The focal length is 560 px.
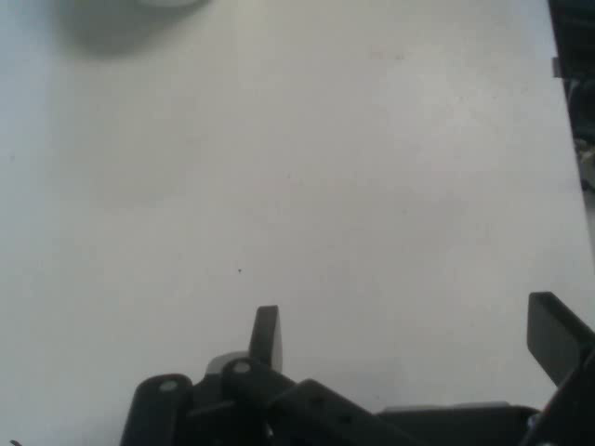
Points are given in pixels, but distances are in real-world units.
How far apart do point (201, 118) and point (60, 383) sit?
0.18m

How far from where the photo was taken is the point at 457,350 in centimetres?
34.4

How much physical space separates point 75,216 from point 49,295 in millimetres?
50

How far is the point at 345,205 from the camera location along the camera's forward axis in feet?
1.16

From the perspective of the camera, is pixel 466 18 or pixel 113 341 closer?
pixel 113 341

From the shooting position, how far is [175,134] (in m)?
0.36

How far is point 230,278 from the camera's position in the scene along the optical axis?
34.6 cm

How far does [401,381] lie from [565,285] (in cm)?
11.9

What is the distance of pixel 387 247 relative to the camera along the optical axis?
351 millimetres

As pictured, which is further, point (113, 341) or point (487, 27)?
point (487, 27)

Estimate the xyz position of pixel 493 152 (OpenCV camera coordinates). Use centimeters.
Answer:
(12.6, -4.5, 36.6)

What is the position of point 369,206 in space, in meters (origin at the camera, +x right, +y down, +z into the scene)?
(0.045, -0.010, 0.355)

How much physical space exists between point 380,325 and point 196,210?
134 mm

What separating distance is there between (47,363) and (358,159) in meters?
0.23

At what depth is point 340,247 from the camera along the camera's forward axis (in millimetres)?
350

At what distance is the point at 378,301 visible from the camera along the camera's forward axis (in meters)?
0.35

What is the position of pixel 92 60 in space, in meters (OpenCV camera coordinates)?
(-0.132, -0.104, 0.363)

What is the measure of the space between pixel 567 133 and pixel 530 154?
0.097 feet

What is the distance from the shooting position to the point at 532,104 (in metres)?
0.38

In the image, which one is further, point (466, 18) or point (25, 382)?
point (466, 18)

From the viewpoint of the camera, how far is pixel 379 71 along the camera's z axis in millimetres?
374
